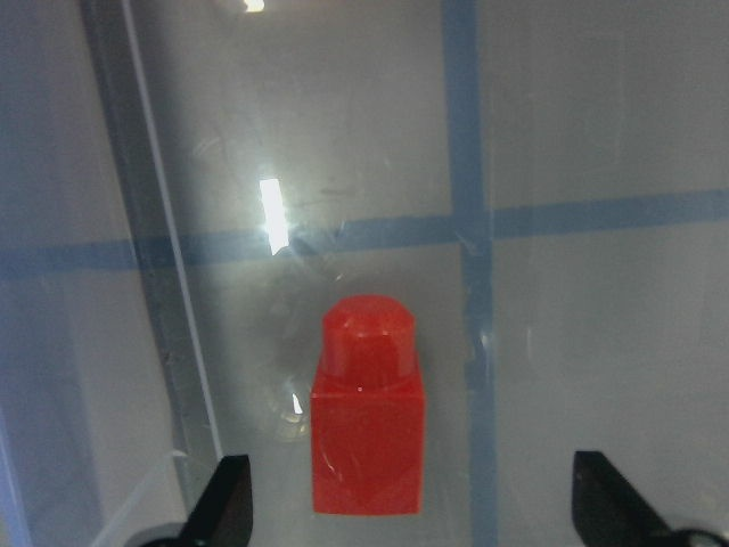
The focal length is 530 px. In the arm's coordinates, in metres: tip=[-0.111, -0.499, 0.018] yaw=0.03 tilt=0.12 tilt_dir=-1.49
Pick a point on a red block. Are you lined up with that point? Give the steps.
Red block: at (367, 417)
Spot straight below the gripper: (408, 465)
Gap right in the picture ≈ -0.012 m
Gap up in the picture ≈ 0.024 m
Picture right, in the arm's axes = (cos(yaw), sin(yaw)) = (cos(0.03), sin(0.03)) = (1.000, 0.030)
Picture up, in the arm's axes = (-sin(yaw), cos(yaw)) = (-0.030, 1.000)
Move = gap right · picture right + gap up · picture up = -0.012 · (1.000, 0.030) + 0.024 · (-0.030, 1.000) = (-0.013, 0.024) m
Target = tip + move = (-0.111, -0.499) + (-0.013, 0.024) = (-0.124, -0.475) m
Distance to move = √((-0.013)² + 0.024²) = 0.027 m
Lined up (within 0.02 m)? 0.027 ≥ 0.02, so no
